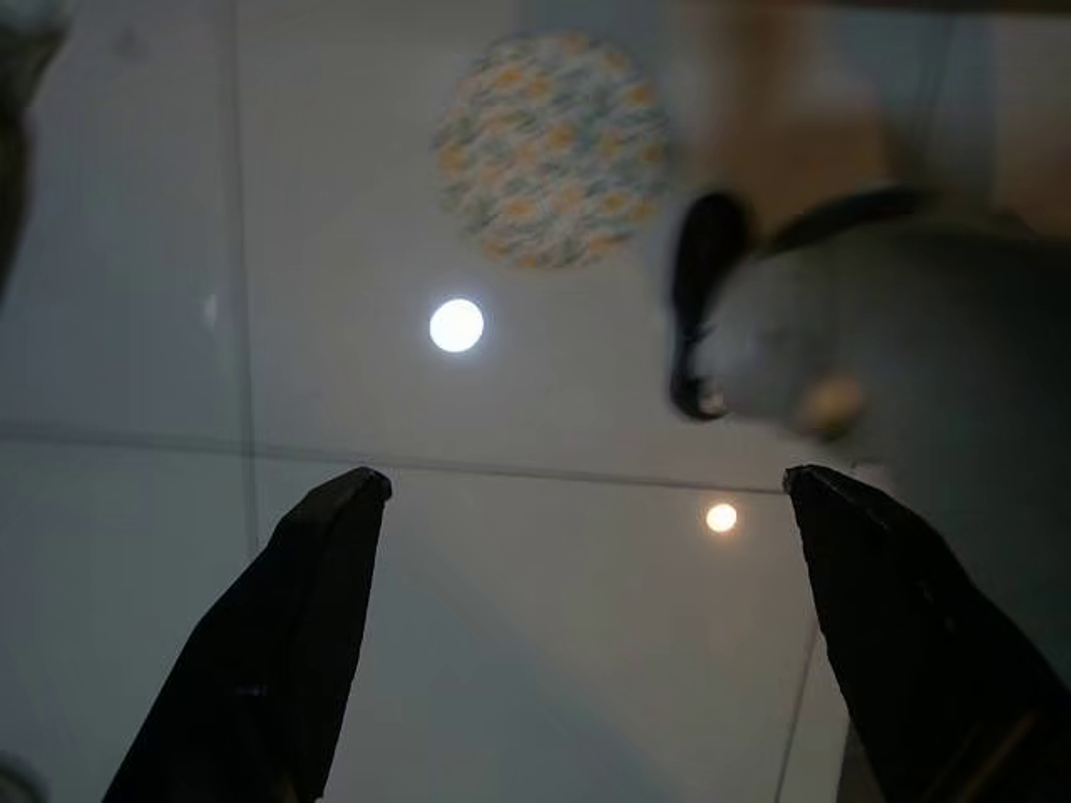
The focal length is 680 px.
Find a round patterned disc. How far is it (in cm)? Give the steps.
Location: (553, 151)
Edge pixels: (435, 149), (666, 149)
Span in the image = 666 − 435 = 231 px
Physical span ≈ 20.0 cm
Distance from the camera = focal length × physical span / span in the image = 680 × 20.0 / 231 = 58.9 cm
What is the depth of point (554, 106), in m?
0.58
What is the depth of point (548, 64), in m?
0.57
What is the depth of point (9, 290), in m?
0.65
